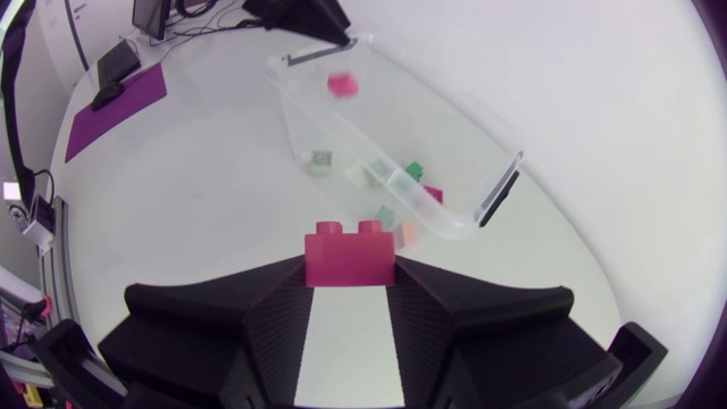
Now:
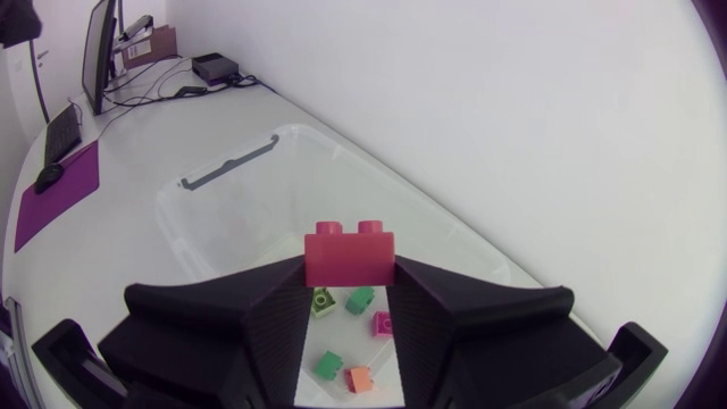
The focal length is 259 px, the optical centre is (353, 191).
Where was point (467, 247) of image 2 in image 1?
[496, 121]
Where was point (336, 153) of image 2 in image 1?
[402, 53]
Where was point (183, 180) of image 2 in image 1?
[288, 55]
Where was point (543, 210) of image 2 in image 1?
[563, 138]
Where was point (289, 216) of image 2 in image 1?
[354, 108]
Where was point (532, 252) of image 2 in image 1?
[553, 177]
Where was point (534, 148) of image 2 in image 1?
[555, 82]
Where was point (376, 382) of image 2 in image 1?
[418, 247]
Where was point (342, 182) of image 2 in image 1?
[405, 74]
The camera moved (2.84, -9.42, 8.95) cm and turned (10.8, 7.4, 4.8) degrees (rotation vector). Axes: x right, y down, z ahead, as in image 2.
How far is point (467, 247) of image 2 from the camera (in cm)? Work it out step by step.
Match in image 1: (496, 121)
Lens distortion: too large to triangulate
Depth ≈ 21.4 cm
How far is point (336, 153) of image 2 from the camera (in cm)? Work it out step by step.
Match in image 1: (402, 53)
Lens distortion: too large to triangulate
Depth ≈ 27.0 cm
